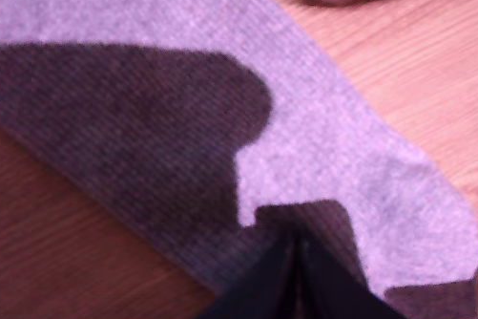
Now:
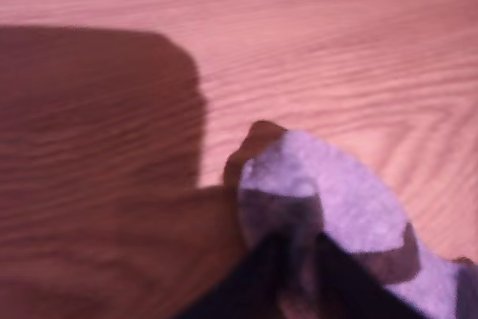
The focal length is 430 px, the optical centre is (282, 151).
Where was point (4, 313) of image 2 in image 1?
out of view
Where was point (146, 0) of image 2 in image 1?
out of view
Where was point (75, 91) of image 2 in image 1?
out of view
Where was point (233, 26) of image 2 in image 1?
out of view
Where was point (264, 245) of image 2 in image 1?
on the gripper
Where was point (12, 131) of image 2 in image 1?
out of view
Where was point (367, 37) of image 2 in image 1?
out of view
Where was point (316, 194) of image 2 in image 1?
moved
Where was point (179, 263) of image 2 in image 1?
out of view
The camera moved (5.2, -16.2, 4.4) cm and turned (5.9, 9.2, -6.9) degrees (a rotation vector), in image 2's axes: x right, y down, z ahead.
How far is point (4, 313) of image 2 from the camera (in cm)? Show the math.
Match in image 1: out of view, so can't triangulate
Depth by eye: about 12.3 cm
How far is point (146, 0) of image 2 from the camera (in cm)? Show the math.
Match in image 1: out of view, so can't triangulate
Depth by eye: about 16.0 cm
